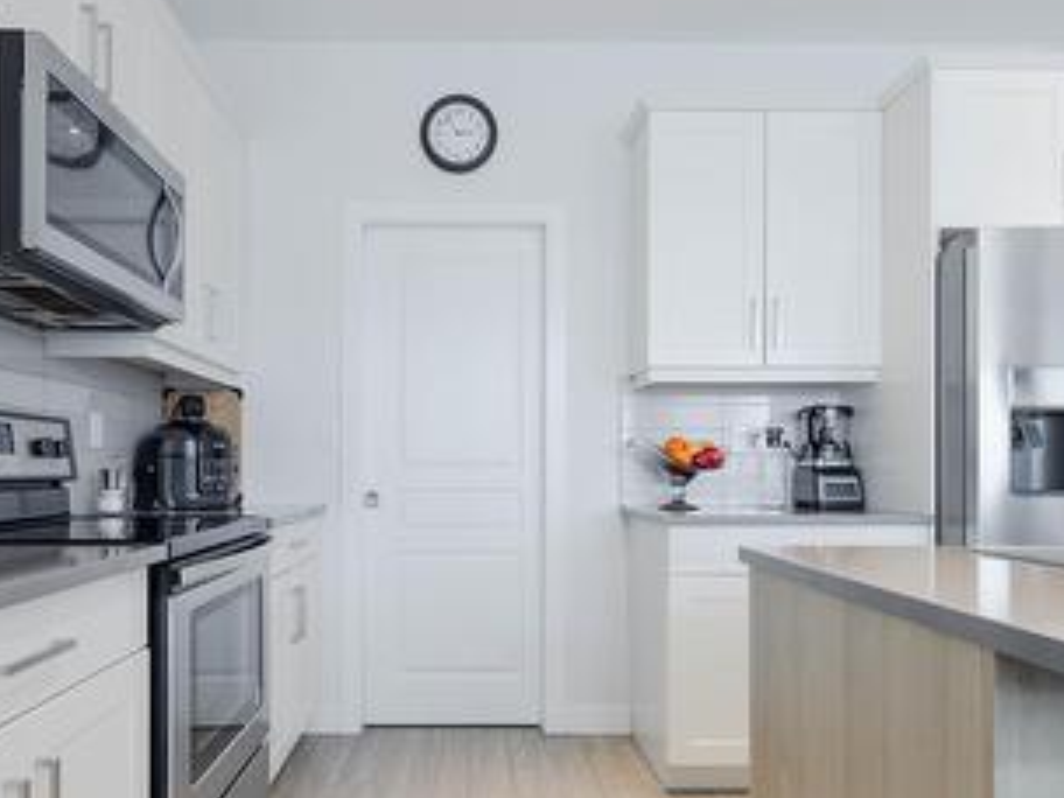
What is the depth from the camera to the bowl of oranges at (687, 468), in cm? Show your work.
Edge pixels: (684, 435), (684, 512)
Physical size across the view ≈ 27.1 cm
Size in the image = 512 - 435 = 77 px
Focal length ≈ 1040 px
Distance from the camera = focal length * physical size / size in the image = 1040 * 27.1 / 77 = 366.0 cm
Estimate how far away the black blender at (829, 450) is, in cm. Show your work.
Edge pixels: (829, 403), (829, 511)
Physical size across the view ≈ 38.8 cm
Size in the image = 511 - 403 = 108 px
Distance from the camera = focal length * physical size / size in the image = 1040 * 38.8 / 108 = 373.6 cm
